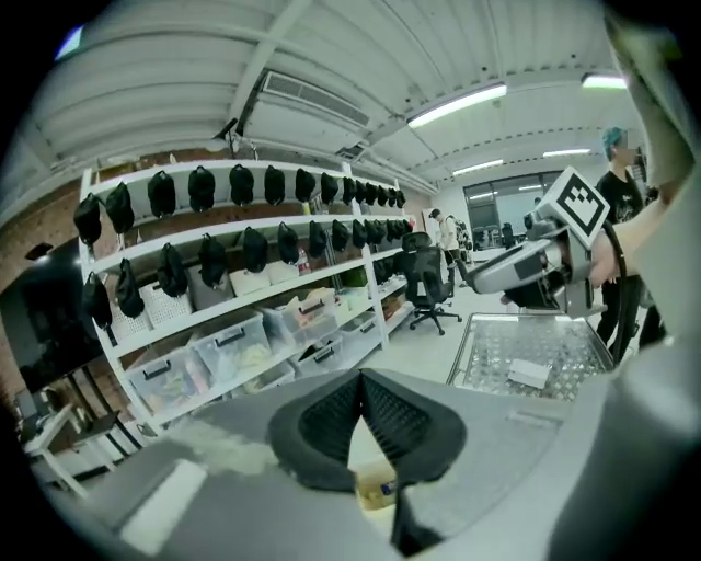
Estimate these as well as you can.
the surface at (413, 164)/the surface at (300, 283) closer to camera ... the surface at (300, 283)
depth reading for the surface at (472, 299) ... 2.247 metres
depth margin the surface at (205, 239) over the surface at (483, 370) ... 0.207 metres
